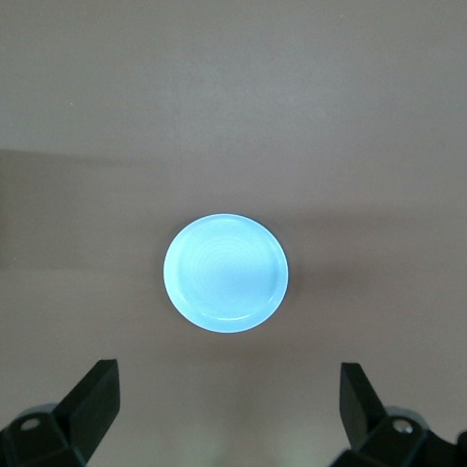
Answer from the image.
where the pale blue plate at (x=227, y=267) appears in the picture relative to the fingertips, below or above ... above
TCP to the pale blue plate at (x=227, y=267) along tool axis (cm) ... 40.8
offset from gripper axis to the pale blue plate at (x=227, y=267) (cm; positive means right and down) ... -3.3, 3.6
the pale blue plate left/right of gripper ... left
